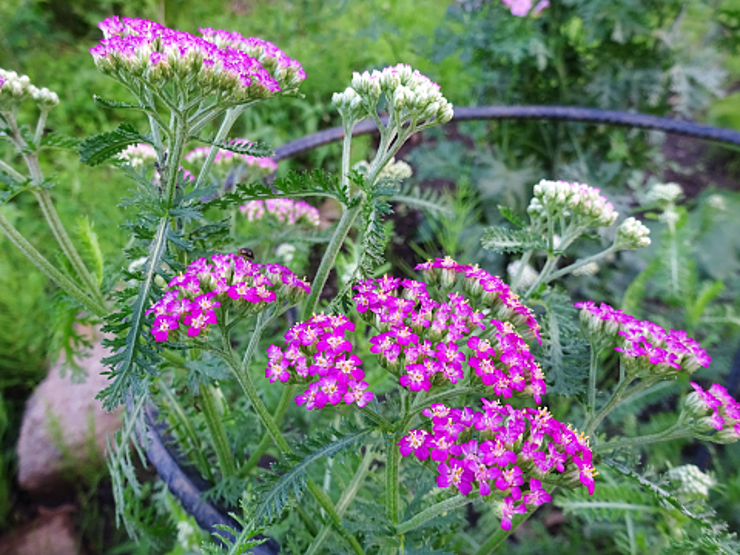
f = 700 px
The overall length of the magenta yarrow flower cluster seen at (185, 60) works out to 7 cm.
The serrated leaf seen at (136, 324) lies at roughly 23 cm from the camera.
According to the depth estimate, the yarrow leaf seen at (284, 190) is 25 cm from the camera.
